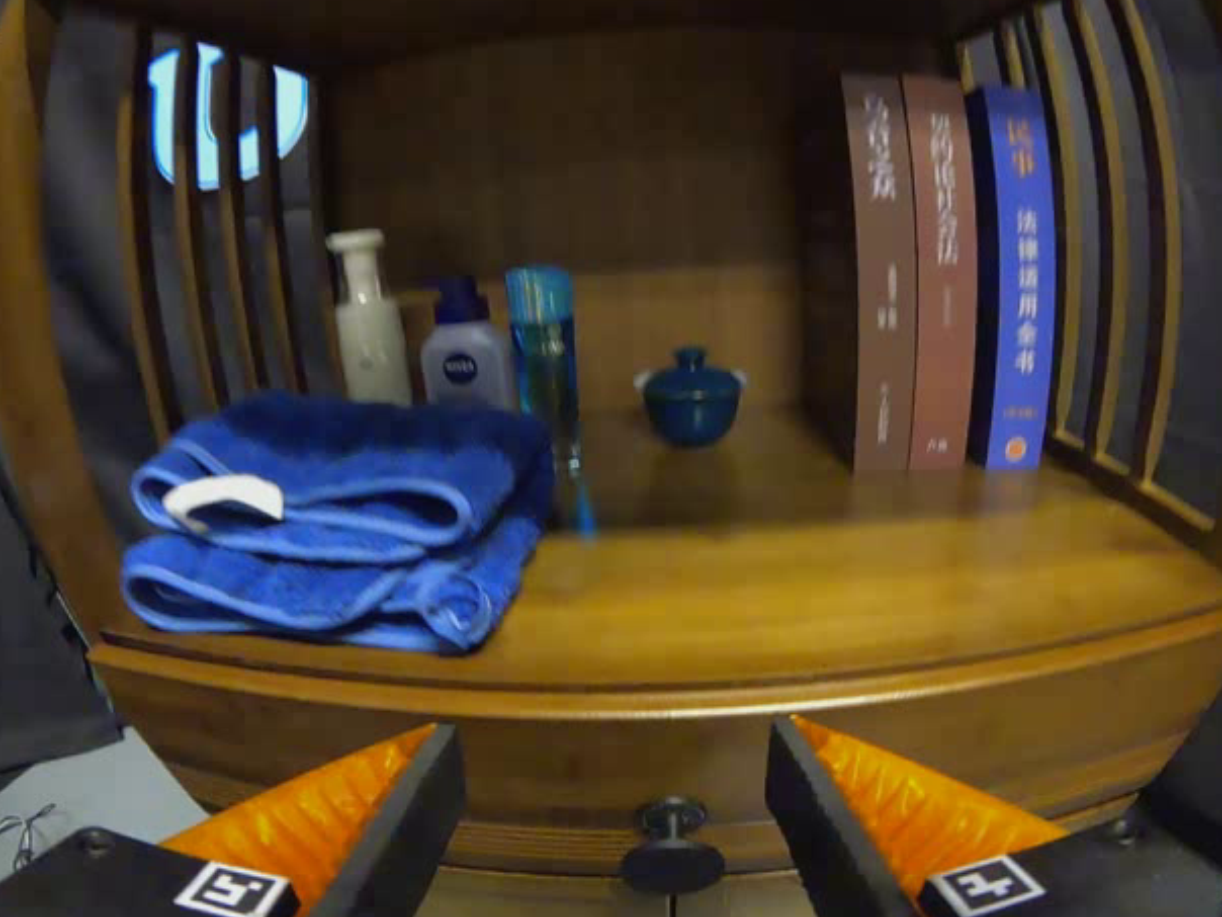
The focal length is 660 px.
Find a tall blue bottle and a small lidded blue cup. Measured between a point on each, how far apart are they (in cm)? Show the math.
Tall blue bottle: at (545, 387), depth ≈ 40.5 cm
Small lidded blue cup: at (692, 397), depth ≈ 41.5 cm
Offset in the image plane ≈ 9.3 cm
Depth offset = 41.5 − 40.5 = 1.0 cm
Total distance = √(offset in the image plane² + depth offset²) = √(9.3² + 1.0²) = 9.4 cm
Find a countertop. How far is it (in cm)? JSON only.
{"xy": [844, 569], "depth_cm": 27.7}
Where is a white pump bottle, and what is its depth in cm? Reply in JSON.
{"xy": [367, 316], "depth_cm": 39.8}
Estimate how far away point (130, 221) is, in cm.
25.4
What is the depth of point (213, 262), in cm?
33.9
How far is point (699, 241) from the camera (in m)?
0.492
